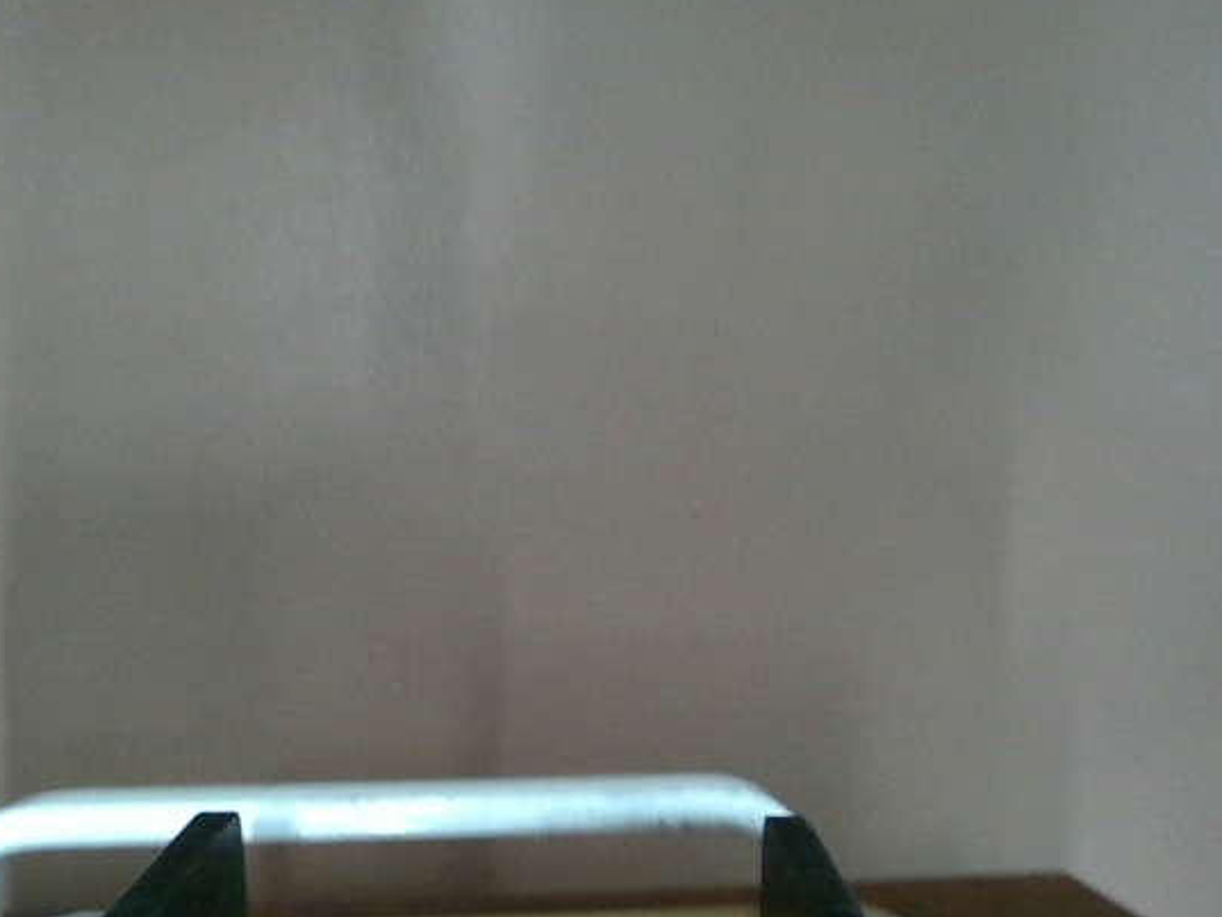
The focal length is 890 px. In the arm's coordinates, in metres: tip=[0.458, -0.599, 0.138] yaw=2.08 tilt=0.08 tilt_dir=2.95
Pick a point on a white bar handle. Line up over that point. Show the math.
White bar handle: pixel (369, 813)
Going straight down, the gripper lands at: (507, 695)
Gap right in the picture ≈ -0.027 m
Gap up in the picture ≈ 0.006 m, after correcting for the viewing angle (in raw pixels, the point is below the landing spot)
Picture right, in the arm's axes = (cos(yaw), sin(yaw)) = (cos(2.08), sin(2.08)) = (-0.487, 0.873)
Picture up, in the arm's axes = (-sin(yaw), cos(yaw)) = (-0.873, -0.487)
Move = gap right · picture right + gap up · picture up = -0.027 · (-0.487, 0.873) + 0.006 · (-0.873, -0.487) = (0.008, -0.026) m
New position = tip + move = (0.458, -0.599) + (0.008, -0.026) = (0.466, -0.625) m
Length of the move = √(0.008² + (-0.026)²) = 0.027 m
Already lined up (within 0.02 m)? 0.027 ≥ 0.02, so no
